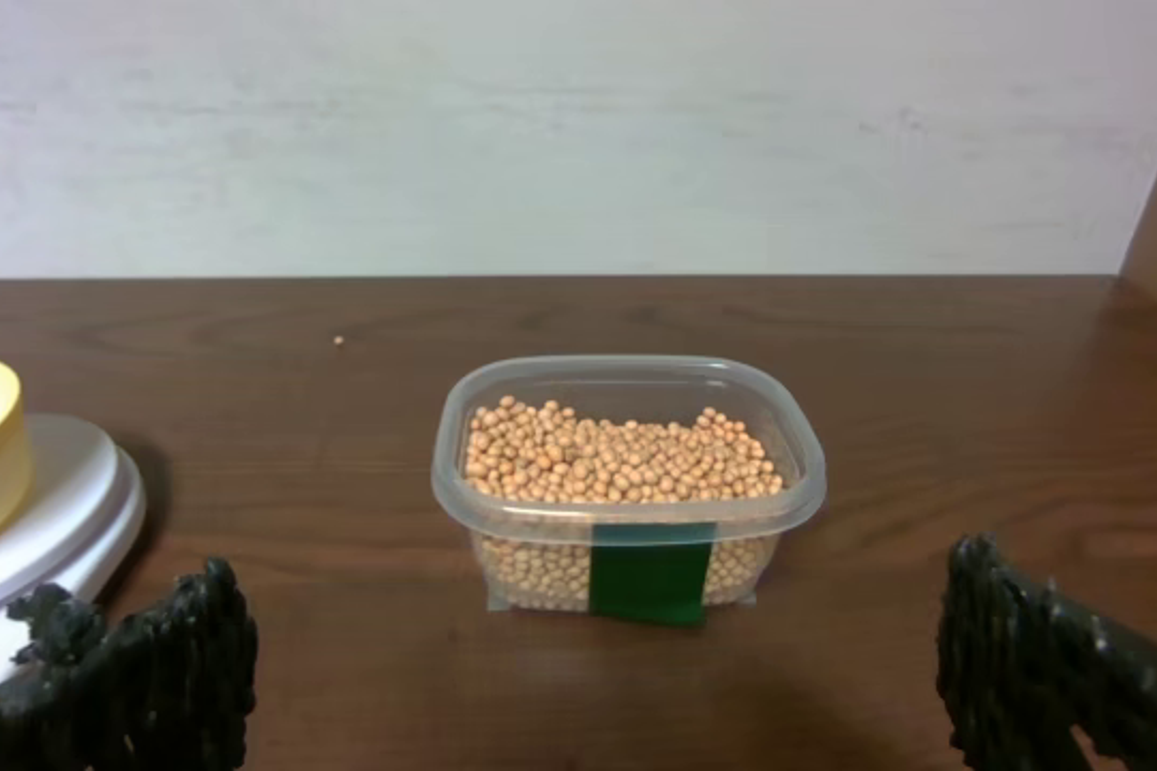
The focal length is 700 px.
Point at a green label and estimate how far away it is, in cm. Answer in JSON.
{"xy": [643, 577], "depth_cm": 27.7}
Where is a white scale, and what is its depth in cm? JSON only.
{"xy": [63, 542], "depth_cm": 28.6}
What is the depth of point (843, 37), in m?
0.538
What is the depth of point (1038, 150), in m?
0.593
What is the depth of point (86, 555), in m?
0.294
